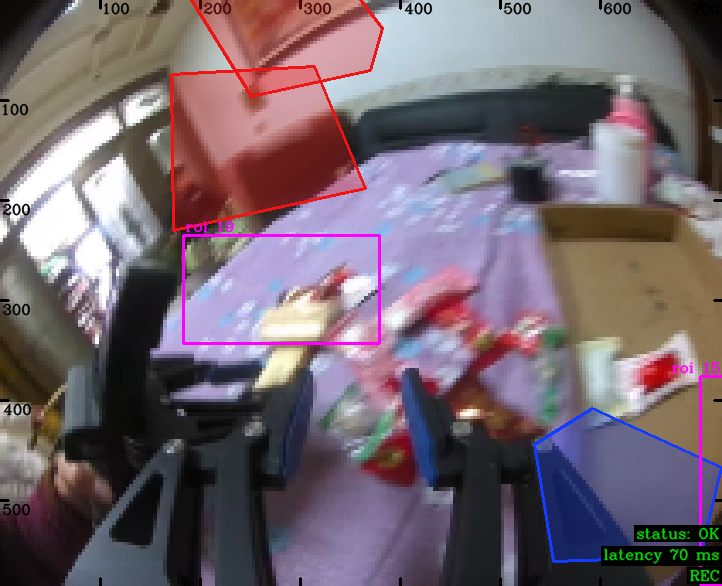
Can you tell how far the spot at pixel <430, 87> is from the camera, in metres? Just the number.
1.25

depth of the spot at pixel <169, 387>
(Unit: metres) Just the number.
0.17

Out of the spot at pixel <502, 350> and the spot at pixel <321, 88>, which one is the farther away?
spot at pixel <321, 88>

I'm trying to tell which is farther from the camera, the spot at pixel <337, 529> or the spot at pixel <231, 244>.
spot at pixel <231, 244>

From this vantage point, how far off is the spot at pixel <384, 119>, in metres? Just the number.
1.37

